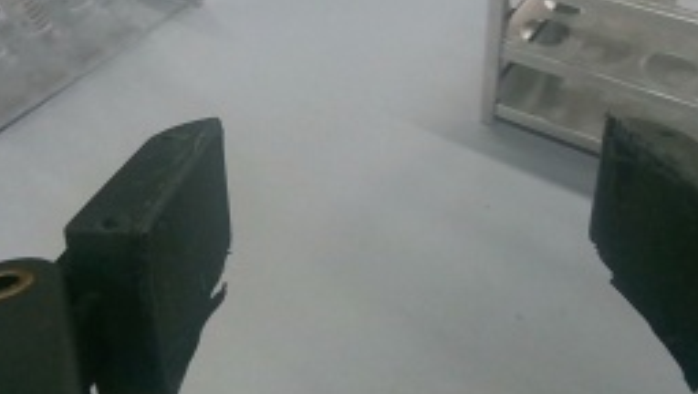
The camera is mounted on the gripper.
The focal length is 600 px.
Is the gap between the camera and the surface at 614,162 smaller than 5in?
Yes.
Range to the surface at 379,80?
Maybe 28.0cm.
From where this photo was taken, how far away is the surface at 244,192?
24.2cm, roughly.
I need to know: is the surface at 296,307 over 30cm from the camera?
No.
